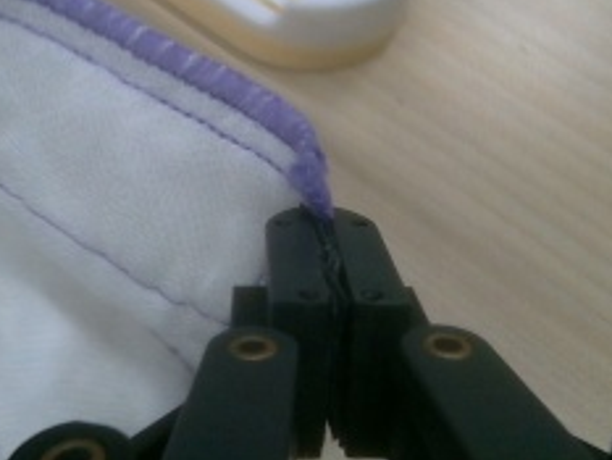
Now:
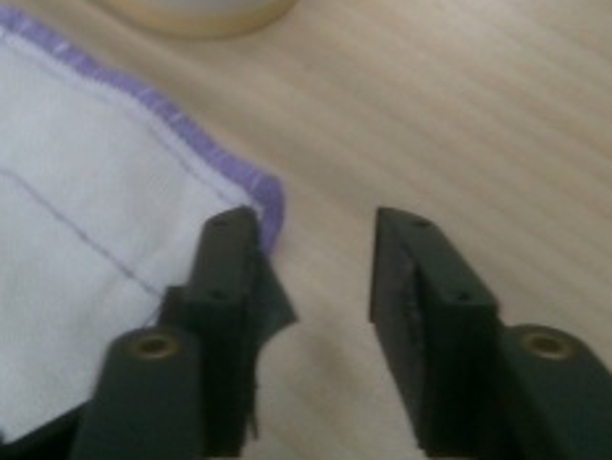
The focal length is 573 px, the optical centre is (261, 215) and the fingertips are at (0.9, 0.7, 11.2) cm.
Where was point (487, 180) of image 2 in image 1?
[567, 211]
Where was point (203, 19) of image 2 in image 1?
[308, 54]
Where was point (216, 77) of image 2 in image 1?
[317, 107]
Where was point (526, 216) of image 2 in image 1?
[605, 247]
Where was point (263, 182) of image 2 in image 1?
[358, 202]
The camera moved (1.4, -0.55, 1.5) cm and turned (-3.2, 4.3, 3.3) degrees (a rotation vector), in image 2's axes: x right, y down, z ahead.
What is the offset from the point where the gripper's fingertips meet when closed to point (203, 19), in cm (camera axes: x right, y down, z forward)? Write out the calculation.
Same point in image 1: (308, 54)
Lens distortion: small
Without the rotation = (308, 54) rotated by (3.2, -4.3, -3.3) degrees = (255, 18)
Shift in x = 255 - 203 = 52 px
Pixels from centre = 255 - 261 = -6 px
Depth = (focal length * move right - pixels from centre * move ahead) / shift = (573 * 1.4 - (-6) * 1.5) / 52 = (802.2 - (-9)) / 52 = 811.2 / 52 = 15.6 cm
Right of the camera = (x - centre x) * depth / focal length = (203 - 261) * 15.6 / 573 = -1.6 cm
Down from the camera = (y - centre y) * depth / focal length = (19 - 215) * 15.6 / 573 = -5.3 cm
From the fingertips = (right, down, depth) - fingertips = (-1.6, -5.3, 15.6) - (0.9, 0.7, 11.2) = (-2.5, -6.0, 4.4) cm
Between the fingers? no
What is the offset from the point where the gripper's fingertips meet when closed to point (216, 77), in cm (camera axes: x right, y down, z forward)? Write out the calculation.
Same point in image 1: (317, 107)
Lens distortion: small
Without the rotation = (317, 107) rotated by (3.2, -4.3, -3.3) degrees = (267, 72)
Shift in x = 267 - 216 = 51 px
Pixels from centre = 267 - 261 = 6 px
Depth = (focal length * move right - pixels from centre * move ahead) / shift = (573 * 1.4 - 6 * 1.5) / 51 = (802.2 - 9) / 51 = 793.2 / 51 = 15.6 cm
Right of the camera = (x - centre x) * depth / focal length = (216 - 261) * 15.6 / 573 = -1.2 cm
Down from the camera = (y - centre y) * depth / focal length = (77 - 215) * 15.6 / 573 = -3.8 cm
From the fingertips = (right, down, depth) - fingertips = (-1.2, -3.8, 15.6) - (0.9, 0.7, 11.2) = (-2.1, -4.5, 4.4) cm
Between the fingers? no
